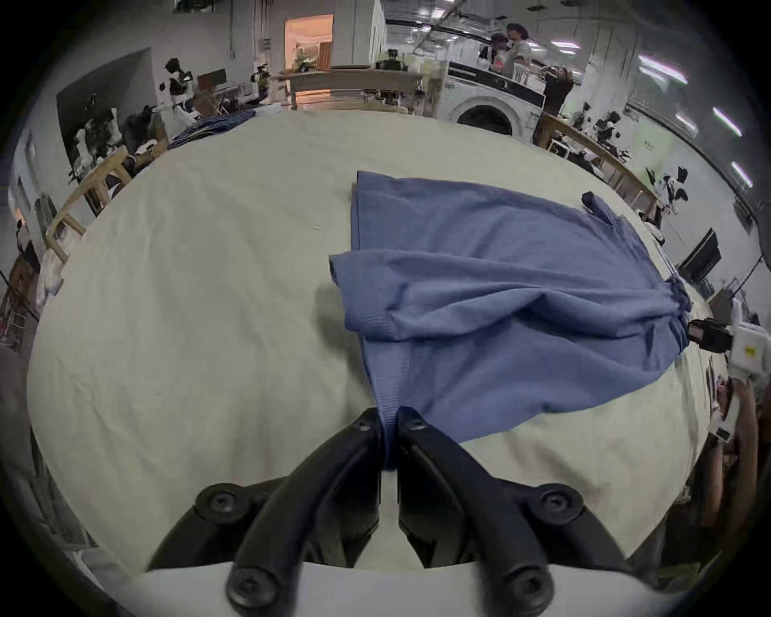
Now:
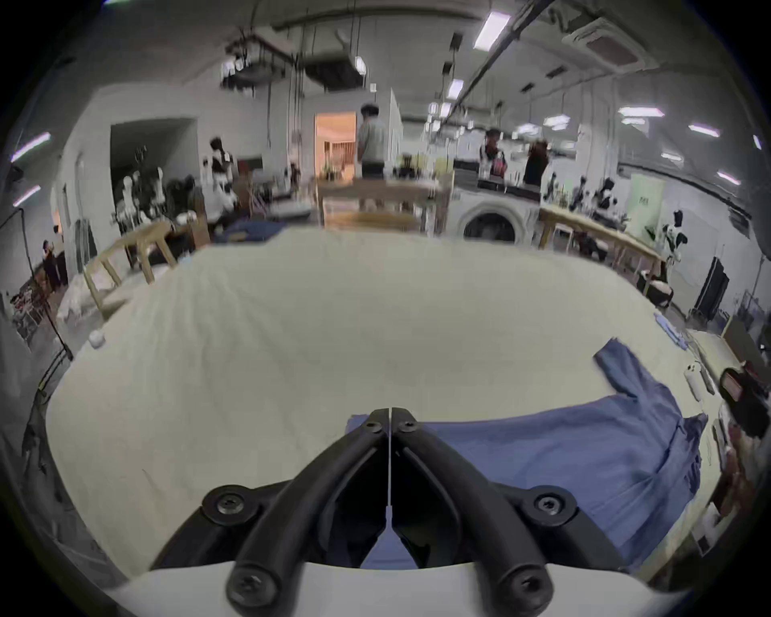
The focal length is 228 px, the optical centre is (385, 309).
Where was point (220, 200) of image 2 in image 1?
[182, 122]
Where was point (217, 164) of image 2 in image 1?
[175, 84]
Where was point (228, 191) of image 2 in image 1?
[189, 109]
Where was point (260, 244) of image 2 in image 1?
[224, 132]
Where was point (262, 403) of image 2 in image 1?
[213, 267]
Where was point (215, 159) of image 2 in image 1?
[172, 80]
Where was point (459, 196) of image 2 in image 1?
[453, 85]
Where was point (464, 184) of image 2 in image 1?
[458, 75]
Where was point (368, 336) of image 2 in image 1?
[352, 182]
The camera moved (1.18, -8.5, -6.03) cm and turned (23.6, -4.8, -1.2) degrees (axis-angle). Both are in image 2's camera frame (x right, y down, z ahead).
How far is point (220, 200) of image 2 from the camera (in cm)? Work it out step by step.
In image 1: (182, 122)
Lens distortion: too large to triangulate
Depth by eye ≈ 258.7 cm
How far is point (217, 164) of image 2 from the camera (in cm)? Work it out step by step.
In image 1: (175, 84)
Lens distortion: too large to triangulate
Depth by eye ≈ 222.0 cm
